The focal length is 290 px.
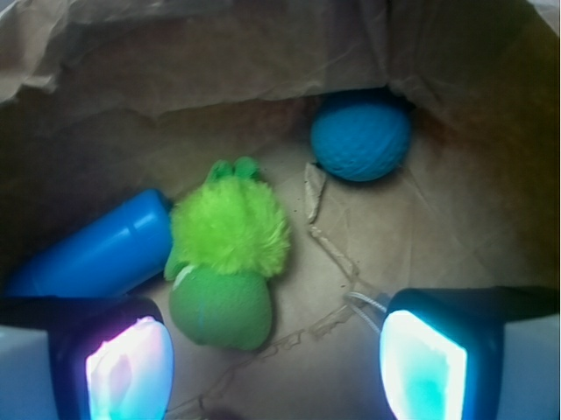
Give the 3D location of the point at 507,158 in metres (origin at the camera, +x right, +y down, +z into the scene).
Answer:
(0.093, -0.021, 0.104)

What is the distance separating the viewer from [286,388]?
106 millimetres

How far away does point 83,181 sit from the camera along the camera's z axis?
0.116 m

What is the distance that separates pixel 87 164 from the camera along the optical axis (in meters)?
0.113

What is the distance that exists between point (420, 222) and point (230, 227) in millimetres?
85

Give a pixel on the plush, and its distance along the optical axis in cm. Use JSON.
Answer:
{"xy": [226, 262], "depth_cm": 9.5}

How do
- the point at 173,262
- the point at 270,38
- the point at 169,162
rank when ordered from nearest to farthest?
the point at 270,38 → the point at 173,262 → the point at 169,162

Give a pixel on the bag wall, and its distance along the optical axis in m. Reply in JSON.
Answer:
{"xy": [175, 52], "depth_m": 0.088}

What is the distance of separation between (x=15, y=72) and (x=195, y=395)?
121 millimetres

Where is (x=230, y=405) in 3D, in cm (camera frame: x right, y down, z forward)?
(-1.4, 7.2, 10.5)

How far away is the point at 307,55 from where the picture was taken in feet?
0.277

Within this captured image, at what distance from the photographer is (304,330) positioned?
11.3 centimetres

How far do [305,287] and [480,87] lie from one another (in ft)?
0.301

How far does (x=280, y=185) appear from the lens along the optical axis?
0.137 metres

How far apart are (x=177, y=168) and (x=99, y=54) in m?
0.059

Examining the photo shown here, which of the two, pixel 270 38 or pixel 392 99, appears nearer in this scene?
pixel 270 38

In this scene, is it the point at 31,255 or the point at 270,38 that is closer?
the point at 270,38

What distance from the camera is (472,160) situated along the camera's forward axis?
11.9 centimetres

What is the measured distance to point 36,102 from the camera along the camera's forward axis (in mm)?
82
